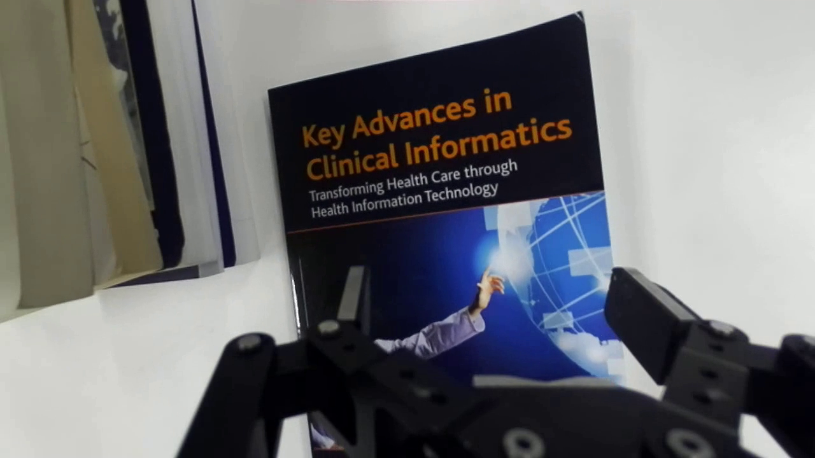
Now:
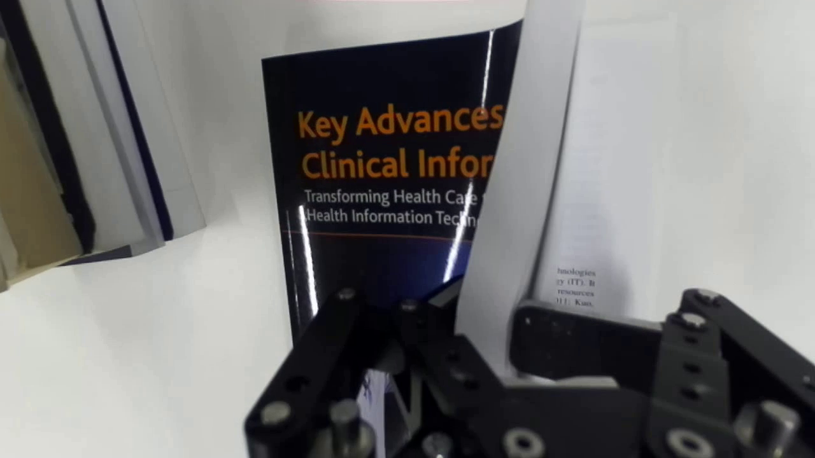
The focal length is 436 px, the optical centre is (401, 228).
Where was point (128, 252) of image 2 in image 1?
[196, 273]
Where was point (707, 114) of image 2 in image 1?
[718, 172]
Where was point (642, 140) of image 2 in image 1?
[669, 189]
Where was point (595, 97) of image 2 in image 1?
[630, 154]
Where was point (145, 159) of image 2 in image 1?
[221, 189]
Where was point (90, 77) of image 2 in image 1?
[191, 112]
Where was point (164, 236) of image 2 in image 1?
[224, 263]
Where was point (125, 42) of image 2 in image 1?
[214, 88]
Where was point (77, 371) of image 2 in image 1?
[81, 413]
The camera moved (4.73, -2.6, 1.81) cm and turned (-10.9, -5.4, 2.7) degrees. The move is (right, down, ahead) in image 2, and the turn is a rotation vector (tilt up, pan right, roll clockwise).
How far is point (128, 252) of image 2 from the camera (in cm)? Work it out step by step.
In image 1: (196, 273)
Lens distortion: small
Corrected for the turn = (196, 273) rotated by (10.9, 5.4, -2.7) degrees = (245, 198)
Shift in x = 245 - 128 = 117 px
Pixels from centre = 245 - 401 = -156 px
Depth = (focal length * move right - pixels from centre * move ahead) / shift = (436 * 4.73 - (-156) * 1.81) / 117 = (2062.28 - (-282.36)) / 117 = 2344.64 / 117 = 20.0 cm
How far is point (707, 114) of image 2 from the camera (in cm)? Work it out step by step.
In image 1: (718, 172)
Lens distortion: small
Corrected for the turn = (718, 172) rotated by (10.9, 5.4, -2.7) degrees = (799, 58)
Shift in x = 799 - 707 = 92 px
Pixels from centre = 799 - 401 = 398 px
Depth = (focal length * move right - pixels from centre * move ahead) / shift = (436 * 4.73 - 398 * 1.81) / 92 = (2062.28 - 720.38) / 92 = 1341.9 / 92 = 14.6 cm
